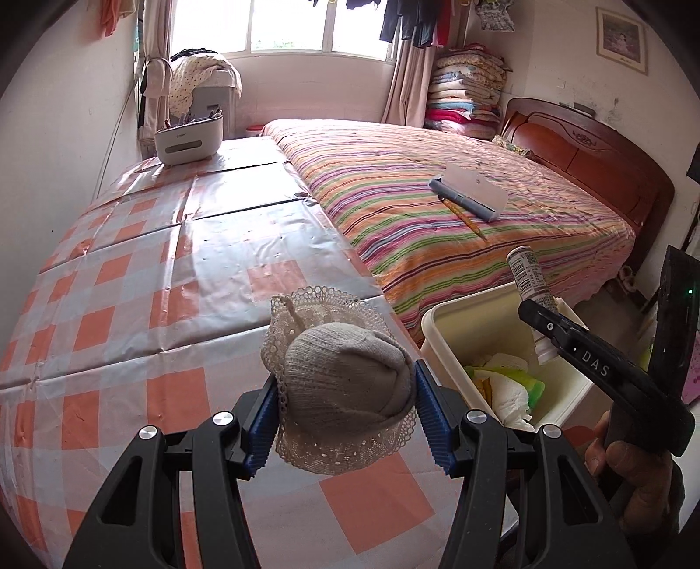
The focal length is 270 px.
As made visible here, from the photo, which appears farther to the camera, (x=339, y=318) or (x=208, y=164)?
(x=208, y=164)

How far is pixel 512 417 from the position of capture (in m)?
0.213

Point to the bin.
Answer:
(442, 332)

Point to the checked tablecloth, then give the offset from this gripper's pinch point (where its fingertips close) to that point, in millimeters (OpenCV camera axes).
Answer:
(131, 285), offset (-261, -50, 112)

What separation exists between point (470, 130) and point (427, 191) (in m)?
2.161

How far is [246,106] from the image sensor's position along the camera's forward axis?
1885 millimetres

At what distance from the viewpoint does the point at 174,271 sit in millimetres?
266

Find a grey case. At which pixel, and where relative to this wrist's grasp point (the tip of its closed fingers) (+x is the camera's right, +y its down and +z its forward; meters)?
(463, 199), offset (0.210, -0.215, 0.311)

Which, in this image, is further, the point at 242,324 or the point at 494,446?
the point at 242,324

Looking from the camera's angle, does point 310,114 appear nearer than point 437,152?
No

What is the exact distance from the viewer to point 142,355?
0.600 feet

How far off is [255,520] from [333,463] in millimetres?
84

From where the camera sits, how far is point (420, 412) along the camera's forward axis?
98 mm

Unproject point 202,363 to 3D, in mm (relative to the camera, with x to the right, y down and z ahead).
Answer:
(-119, 53, 190)

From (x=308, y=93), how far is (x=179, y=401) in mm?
2769

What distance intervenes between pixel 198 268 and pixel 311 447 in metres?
0.255

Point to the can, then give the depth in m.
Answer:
[527,275], 0.192 m

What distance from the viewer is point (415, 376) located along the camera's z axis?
10.4 centimetres

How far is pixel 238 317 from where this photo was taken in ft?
0.752

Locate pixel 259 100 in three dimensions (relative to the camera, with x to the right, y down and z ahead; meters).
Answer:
(-0.837, -1.832, 1.894)

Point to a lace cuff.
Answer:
(345, 381)

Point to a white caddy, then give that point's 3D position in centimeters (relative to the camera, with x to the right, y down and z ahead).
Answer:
[188, 140], at (-43.4, -42.4, 53.6)

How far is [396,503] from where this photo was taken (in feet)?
0.427
